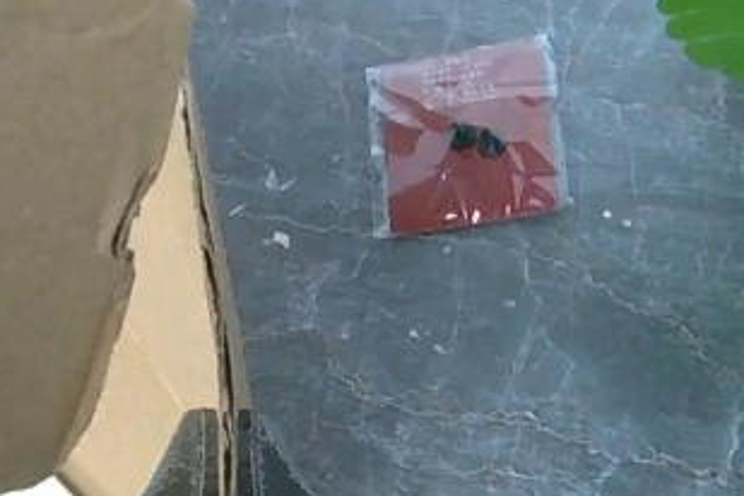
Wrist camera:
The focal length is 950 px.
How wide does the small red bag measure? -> It's about 2.6 in across.
